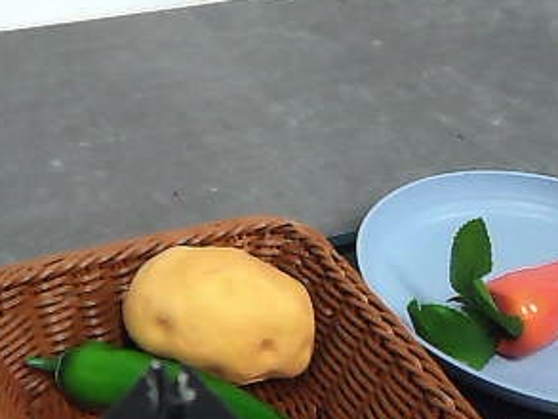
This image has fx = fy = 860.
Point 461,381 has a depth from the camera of 44.2 centimeters.
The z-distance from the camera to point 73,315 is 41.9 centimeters.
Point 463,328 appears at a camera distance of 45.7 centimeters.
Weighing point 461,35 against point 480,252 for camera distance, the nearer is point 480,252.
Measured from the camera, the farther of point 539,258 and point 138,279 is point 539,258.
